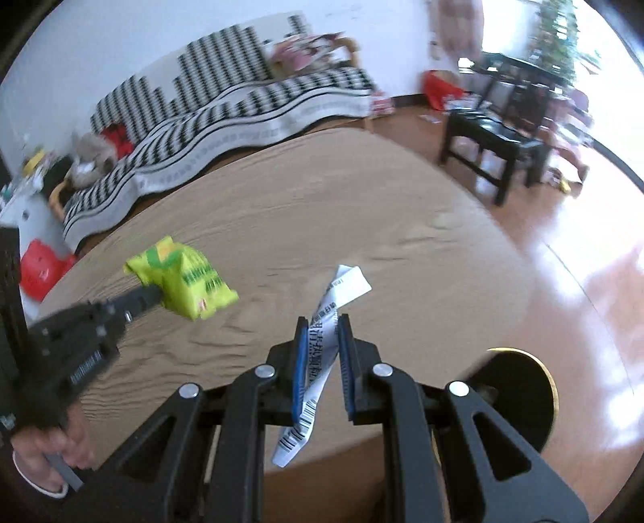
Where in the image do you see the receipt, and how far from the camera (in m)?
(328, 322), 0.114 m

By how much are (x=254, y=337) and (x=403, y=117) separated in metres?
1.883

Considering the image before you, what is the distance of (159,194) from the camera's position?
2.704ft

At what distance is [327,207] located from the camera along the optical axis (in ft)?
1.035

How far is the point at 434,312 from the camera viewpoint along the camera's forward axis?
202mm

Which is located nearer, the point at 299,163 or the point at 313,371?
the point at 313,371

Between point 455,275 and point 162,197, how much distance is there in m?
1.052

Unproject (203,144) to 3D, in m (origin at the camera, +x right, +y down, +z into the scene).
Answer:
(-0.459, -0.461, 0.786)

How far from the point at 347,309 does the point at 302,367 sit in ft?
0.463

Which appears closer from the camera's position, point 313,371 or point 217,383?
point 313,371

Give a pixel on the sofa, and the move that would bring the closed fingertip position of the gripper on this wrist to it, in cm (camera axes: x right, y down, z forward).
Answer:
(226, 105), offset (-40.8, -70.3, 68.8)

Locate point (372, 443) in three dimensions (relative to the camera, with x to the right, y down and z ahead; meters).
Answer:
(0.037, 0.134, 0.146)

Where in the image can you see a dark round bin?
[519, 386]

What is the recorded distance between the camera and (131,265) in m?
0.141

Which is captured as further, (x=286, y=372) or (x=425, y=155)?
(x=425, y=155)

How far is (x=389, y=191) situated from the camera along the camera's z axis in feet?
1.033

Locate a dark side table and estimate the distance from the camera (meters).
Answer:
(495, 133), 0.724 meters

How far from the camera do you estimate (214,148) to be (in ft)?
2.666

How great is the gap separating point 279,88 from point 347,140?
0.626 m

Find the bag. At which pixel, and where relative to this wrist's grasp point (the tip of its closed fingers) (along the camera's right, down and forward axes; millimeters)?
(183, 278), offset (-100, -27, 26)

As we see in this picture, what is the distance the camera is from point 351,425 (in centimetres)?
15.9

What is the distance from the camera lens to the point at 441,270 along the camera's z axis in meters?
0.227
